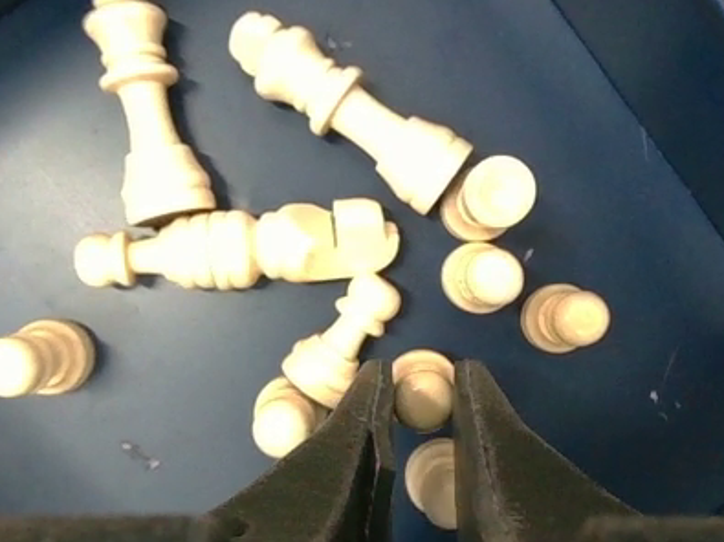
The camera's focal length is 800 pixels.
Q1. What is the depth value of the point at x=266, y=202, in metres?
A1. 0.178

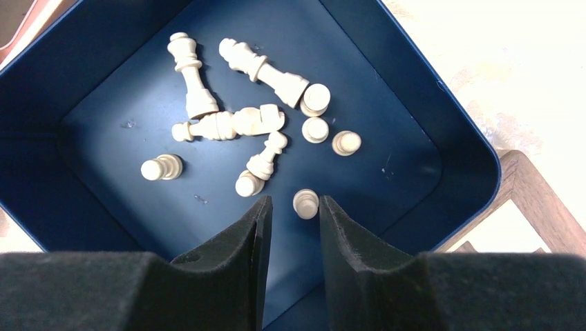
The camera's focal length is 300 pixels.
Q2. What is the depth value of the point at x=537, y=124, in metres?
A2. 0.189

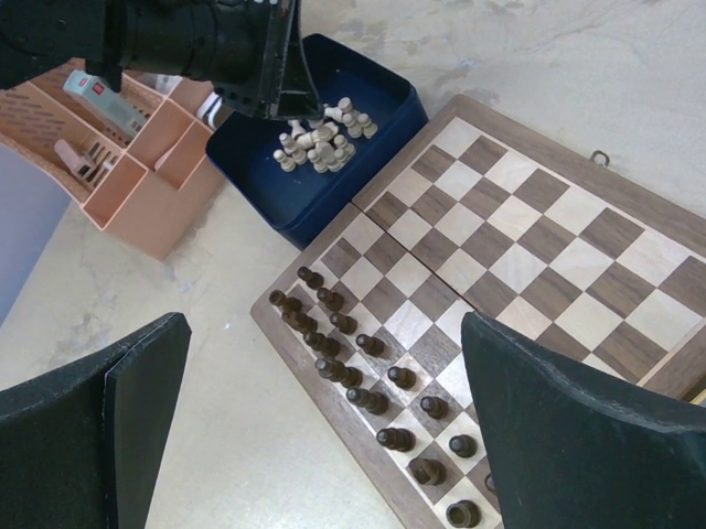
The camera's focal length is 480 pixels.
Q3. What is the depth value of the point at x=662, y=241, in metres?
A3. 0.331

